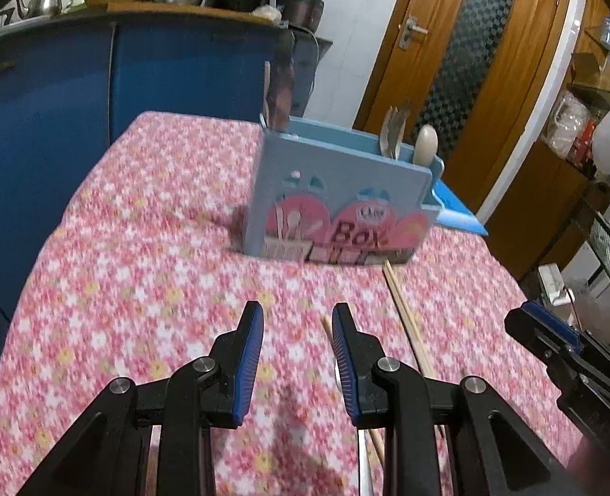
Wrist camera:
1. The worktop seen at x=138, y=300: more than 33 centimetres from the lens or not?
No
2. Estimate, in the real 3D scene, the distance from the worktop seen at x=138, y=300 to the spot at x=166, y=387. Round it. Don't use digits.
Fourteen centimetres
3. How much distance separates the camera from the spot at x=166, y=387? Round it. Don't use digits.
Seven centimetres
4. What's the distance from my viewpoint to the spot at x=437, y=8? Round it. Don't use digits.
Eighty-nine centimetres
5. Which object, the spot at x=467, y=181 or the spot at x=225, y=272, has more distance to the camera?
The spot at x=467, y=181
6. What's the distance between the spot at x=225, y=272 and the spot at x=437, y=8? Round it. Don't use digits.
One hundred forty-seven centimetres
